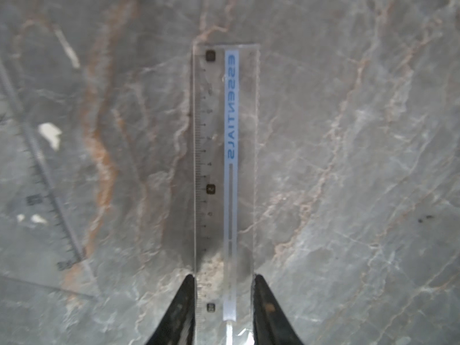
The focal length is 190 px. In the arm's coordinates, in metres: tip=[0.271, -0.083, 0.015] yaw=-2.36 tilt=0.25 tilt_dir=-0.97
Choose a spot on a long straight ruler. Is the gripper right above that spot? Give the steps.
Long straight ruler: at (224, 65)
Spot straight below the gripper: (227, 266)
Offset right in the image: about -0.001 m
Offset up in the image: about 0.094 m
Image right, in the arm's axes = (cos(yaw), sin(yaw)) = (cos(-2.36), sin(-2.36)) = (-0.710, -0.704)
Image up, in the arm's axes = (-sin(yaw), cos(yaw)) = (0.704, -0.710)
Move = offset right * image right + offset up * image up = -0.001 * (-0.710, -0.704) + 0.094 * (0.704, -0.710) = (0.067, -0.066) m
New position = tip + move = (0.271, -0.083) + (0.067, -0.066) = (0.338, -0.149) m
Length of the move = sqrt(0.067^2 + (-0.066)^2) = 0.094 m
Lined up (within 0.02 m)? 0.094 >= 0.02, so no
